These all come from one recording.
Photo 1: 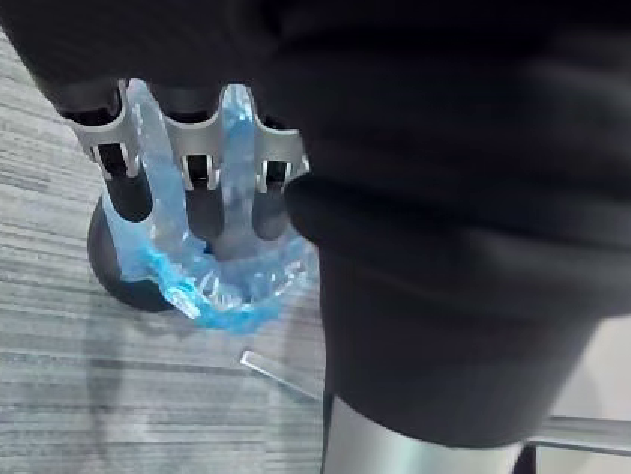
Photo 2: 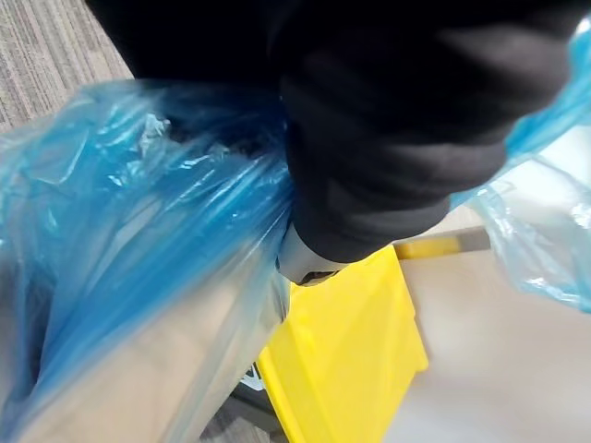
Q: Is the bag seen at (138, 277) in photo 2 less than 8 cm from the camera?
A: No.
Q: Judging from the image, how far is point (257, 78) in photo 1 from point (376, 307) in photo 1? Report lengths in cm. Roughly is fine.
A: About 4 cm, straight-line.
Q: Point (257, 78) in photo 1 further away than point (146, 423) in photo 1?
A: No.
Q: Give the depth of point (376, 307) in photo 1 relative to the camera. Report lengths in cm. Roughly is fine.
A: 7 cm from the camera.
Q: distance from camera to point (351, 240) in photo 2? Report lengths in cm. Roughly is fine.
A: Looks like 8 cm.
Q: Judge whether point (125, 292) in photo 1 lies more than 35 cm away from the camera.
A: Yes.
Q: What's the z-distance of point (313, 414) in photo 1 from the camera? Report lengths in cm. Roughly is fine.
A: The camera is 71 cm from point (313, 414) in photo 1.
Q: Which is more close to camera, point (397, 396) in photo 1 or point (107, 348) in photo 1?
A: I'd say point (397, 396) in photo 1.
